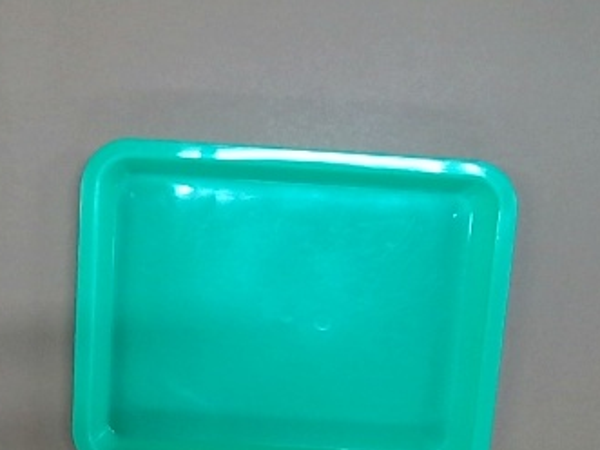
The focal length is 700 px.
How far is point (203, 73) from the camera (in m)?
0.546
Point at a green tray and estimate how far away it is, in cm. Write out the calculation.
Location: (290, 309)
Edge pixels: (76, 304), (501, 330)
Size in pixels = sqrt((501 - 76)^2 + (330 - 304)^2) = 426 px
True size: about 33.4 cm
Depth = focal length * true size / size in pixels = 700 * 33.4 / 426 = 54.9 cm
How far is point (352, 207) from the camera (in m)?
0.559
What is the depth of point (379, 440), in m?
0.584
